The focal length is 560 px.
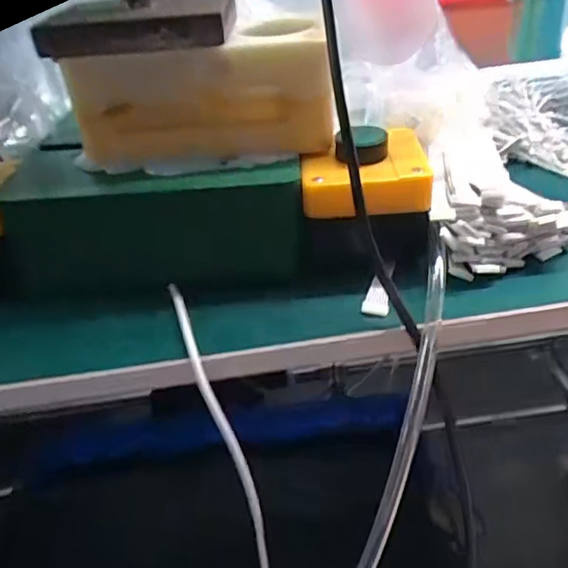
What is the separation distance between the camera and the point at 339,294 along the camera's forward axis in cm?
30.2

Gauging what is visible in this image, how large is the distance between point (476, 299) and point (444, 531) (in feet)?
1.42

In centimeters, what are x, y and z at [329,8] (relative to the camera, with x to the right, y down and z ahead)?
(2.0, -12.2, 24.6)

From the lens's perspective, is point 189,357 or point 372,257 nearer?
point 189,357

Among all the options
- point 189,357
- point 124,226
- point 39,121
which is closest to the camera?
point 189,357

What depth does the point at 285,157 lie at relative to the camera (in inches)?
12.03

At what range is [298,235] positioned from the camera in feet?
0.98

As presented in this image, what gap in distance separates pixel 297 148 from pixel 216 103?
0.05 meters

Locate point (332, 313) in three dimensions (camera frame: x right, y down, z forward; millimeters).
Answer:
(25, 15, 289)

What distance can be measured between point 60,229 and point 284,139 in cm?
13.0

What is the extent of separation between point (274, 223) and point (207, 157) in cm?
5.7

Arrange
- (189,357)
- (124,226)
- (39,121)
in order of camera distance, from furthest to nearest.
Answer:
(39,121)
(124,226)
(189,357)

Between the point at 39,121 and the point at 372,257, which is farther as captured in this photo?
the point at 39,121

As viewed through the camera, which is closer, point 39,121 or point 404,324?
point 404,324

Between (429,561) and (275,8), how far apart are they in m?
0.57

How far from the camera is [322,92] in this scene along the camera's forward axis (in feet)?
0.92

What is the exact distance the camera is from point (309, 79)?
27.8 centimetres

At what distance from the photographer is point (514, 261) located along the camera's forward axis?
1.004ft

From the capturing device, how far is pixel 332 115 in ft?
0.94

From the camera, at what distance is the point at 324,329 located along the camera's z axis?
10.93 inches

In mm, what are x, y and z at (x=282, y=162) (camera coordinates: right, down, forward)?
(-1, -65, 300)

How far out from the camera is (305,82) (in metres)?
0.28
